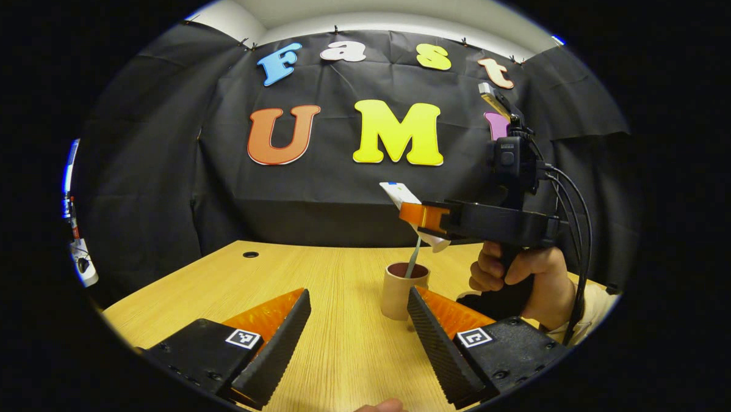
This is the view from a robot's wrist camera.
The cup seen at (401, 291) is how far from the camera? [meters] 0.26 m
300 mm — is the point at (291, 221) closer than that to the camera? no
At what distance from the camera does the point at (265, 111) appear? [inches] 24 in
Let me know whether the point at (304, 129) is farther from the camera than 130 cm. no
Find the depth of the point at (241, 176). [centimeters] 61 cm
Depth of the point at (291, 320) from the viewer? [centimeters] 9 cm
